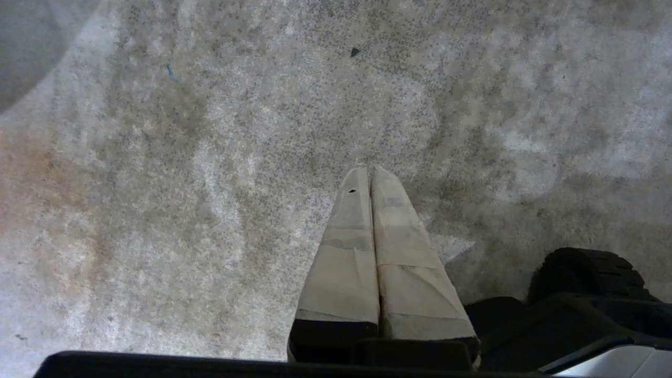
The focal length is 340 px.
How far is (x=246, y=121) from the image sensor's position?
1.554ft

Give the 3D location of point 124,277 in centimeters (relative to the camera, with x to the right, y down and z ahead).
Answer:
(-33.6, 13.2, 54.1)

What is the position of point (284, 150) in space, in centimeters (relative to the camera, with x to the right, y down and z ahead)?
(-7.2, -6.2, 48.2)

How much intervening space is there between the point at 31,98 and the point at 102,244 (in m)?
0.23

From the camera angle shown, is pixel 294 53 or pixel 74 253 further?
pixel 74 253

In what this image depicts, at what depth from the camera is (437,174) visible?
486 mm

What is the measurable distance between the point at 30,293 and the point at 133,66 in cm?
41.4

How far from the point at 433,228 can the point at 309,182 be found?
196mm

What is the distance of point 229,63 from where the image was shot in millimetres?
455

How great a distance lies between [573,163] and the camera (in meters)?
0.48

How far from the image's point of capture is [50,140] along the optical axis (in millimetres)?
490

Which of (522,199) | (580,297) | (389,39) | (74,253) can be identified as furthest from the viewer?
(74,253)

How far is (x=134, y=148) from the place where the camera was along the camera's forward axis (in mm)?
488

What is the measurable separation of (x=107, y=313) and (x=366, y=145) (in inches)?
19.78

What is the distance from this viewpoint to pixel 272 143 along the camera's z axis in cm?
48.0

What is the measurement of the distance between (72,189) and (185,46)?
0.911 ft

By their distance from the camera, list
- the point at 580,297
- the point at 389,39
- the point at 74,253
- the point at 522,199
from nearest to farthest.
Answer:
the point at 580,297 < the point at 389,39 < the point at 522,199 < the point at 74,253

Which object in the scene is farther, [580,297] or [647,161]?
[647,161]

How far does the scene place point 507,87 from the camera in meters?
0.45

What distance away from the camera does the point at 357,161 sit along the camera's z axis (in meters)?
0.48

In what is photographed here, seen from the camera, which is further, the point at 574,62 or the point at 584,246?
the point at 584,246

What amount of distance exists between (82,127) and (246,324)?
0.38 metres

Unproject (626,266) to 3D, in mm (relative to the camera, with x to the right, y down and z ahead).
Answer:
(365, 91, 424)
